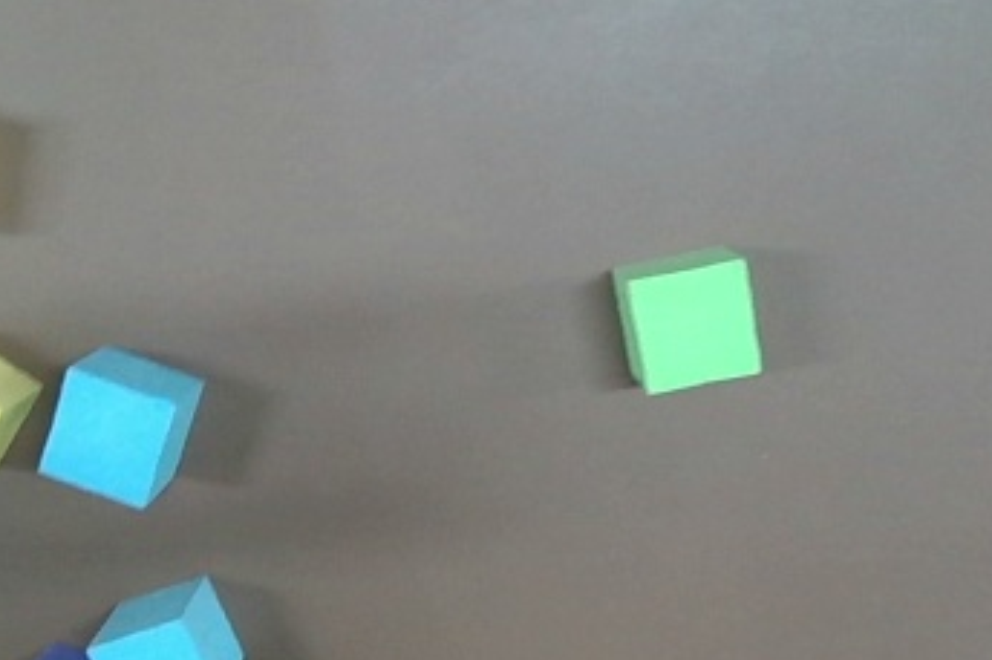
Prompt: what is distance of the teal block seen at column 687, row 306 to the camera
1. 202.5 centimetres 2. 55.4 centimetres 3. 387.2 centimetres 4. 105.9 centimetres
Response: 2

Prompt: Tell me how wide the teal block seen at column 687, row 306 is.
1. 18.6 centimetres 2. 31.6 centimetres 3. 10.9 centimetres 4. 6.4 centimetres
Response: 4

